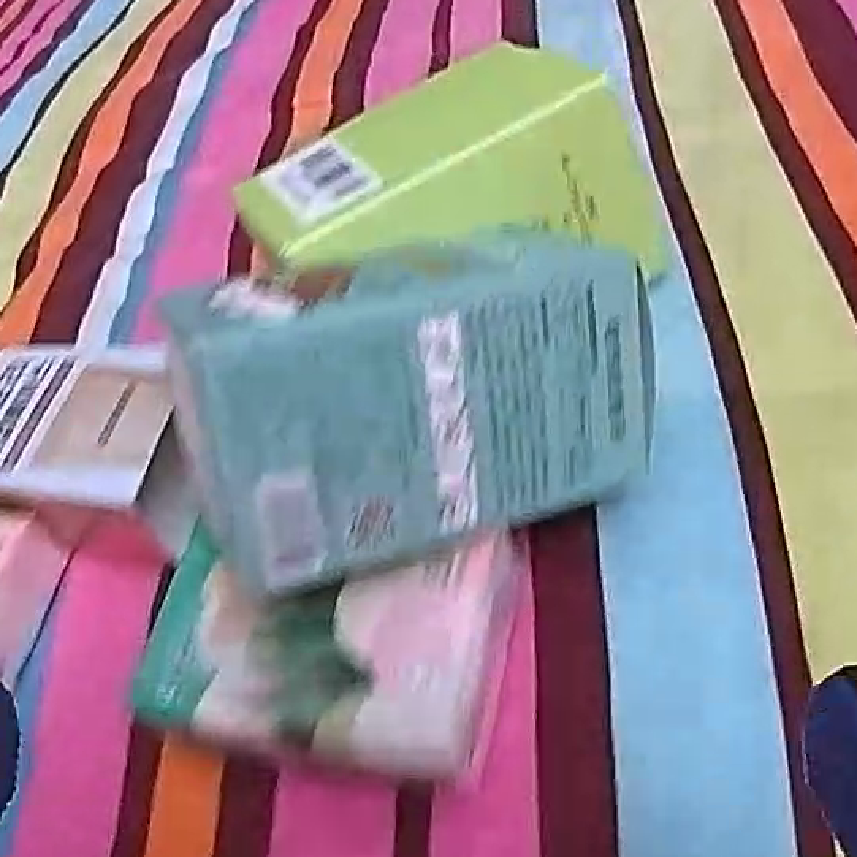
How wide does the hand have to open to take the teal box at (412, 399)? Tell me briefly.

Roughly 54 mm.

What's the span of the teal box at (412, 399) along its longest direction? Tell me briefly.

Maybe 88 mm.

